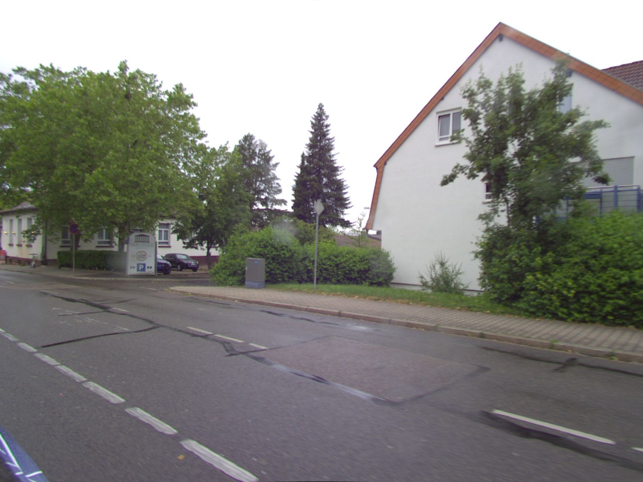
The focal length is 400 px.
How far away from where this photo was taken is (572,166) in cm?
920

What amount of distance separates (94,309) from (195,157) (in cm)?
1659

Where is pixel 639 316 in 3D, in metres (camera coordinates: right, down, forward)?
(5.91, 1.36, 7.50)

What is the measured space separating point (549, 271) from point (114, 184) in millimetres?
20643

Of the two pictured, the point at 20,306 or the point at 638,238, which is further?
the point at 20,306

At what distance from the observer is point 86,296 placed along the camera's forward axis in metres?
13.3

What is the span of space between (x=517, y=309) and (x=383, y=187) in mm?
12214

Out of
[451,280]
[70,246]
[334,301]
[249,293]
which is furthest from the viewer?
[70,246]

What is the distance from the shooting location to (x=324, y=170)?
44916 millimetres

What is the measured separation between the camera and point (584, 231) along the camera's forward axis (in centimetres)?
873

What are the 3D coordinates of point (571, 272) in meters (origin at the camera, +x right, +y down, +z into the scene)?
(5.08, 0.62, 8.21)

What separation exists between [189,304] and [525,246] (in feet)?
29.1

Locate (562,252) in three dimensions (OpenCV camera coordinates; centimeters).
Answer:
(535, 24, 894)

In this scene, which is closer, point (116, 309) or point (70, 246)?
point (116, 309)

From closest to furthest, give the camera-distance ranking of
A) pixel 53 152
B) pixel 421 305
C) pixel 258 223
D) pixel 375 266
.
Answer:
pixel 421 305 → pixel 375 266 → pixel 53 152 → pixel 258 223

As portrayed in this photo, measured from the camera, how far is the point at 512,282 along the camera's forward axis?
959cm

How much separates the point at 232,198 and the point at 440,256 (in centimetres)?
1492

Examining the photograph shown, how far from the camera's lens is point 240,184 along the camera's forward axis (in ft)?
90.8

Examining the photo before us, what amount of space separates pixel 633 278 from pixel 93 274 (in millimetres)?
26862

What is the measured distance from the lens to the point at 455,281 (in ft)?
53.1

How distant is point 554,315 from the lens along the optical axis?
8.44 meters

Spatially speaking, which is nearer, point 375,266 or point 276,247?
point 276,247

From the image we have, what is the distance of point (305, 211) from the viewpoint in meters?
43.5
